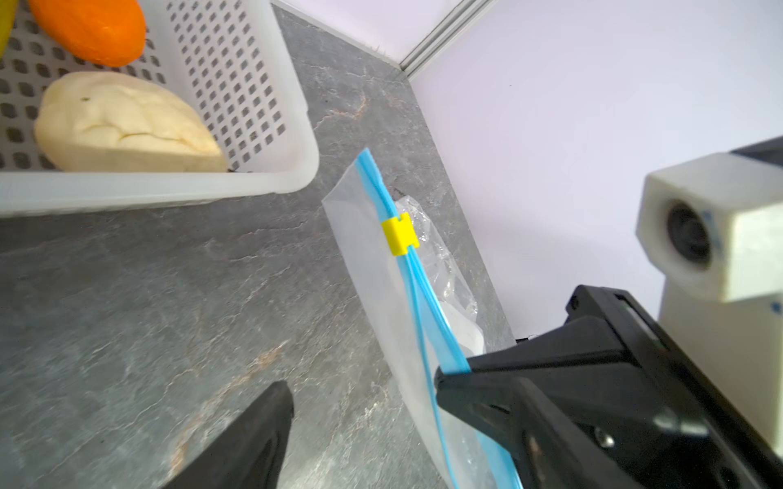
If the gripper was sweeping rightward in the camera view to line up with the orange ball at pixel column 99, row 29 and stopped now, which describes its error, stopped short or overshot?

Overshot.

From the camera's view, to sweep the orange ball at pixel column 99, row 29 away from the gripper, do you sweep to the left?

Yes.

